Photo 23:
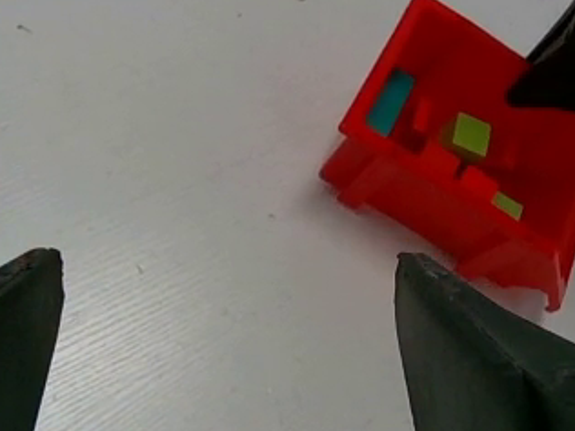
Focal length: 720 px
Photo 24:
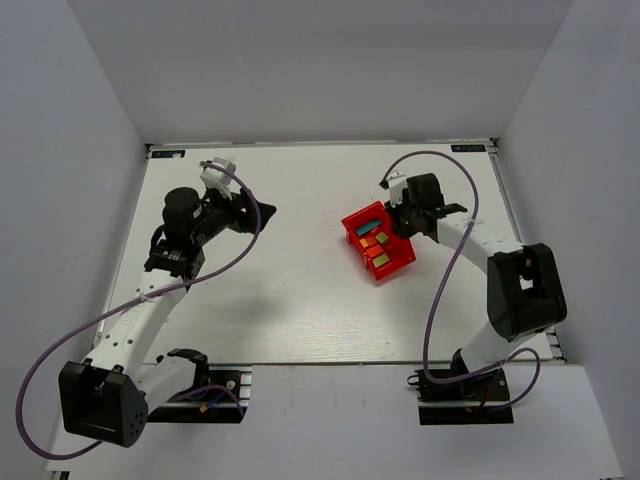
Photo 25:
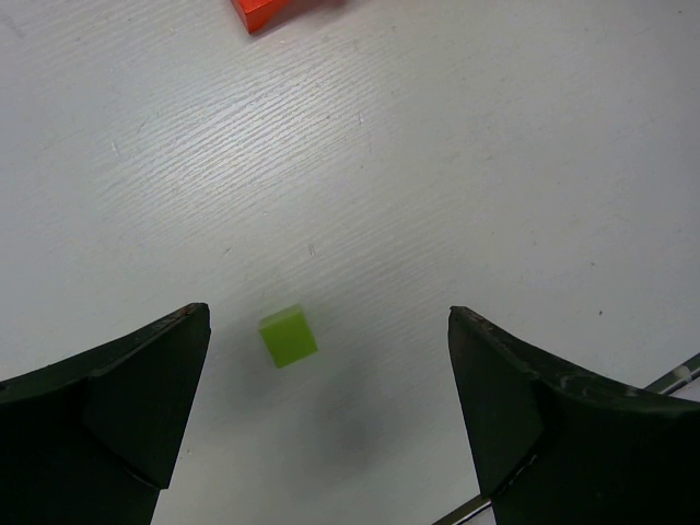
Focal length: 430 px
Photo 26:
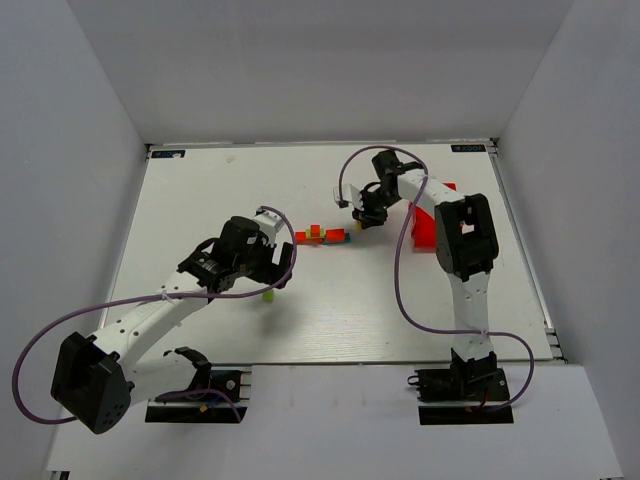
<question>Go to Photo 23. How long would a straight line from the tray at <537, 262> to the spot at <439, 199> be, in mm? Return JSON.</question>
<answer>{"value_mm": 68}</answer>
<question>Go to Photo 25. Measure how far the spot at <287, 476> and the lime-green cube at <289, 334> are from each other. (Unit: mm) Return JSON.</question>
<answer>{"value_mm": 96}</answer>
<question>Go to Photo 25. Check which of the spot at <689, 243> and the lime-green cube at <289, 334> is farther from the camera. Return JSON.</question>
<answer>{"value": "spot at <689, 243>"}</answer>
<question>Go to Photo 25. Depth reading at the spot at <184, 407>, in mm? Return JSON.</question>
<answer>{"value_mm": 129}</answer>
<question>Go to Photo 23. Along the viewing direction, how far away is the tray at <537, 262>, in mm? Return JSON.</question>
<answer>{"value_mm": 428}</answer>
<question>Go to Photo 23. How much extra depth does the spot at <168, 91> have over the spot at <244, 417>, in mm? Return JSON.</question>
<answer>{"value_mm": 73}</answer>
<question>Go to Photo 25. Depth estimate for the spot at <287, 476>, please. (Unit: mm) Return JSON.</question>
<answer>{"value_mm": 269}</answer>
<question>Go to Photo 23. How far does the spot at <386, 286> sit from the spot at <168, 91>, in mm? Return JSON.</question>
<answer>{"value_mm": 188}</answer>
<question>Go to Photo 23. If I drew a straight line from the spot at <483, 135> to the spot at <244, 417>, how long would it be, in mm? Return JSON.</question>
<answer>{"value_mm": 254}</answer>
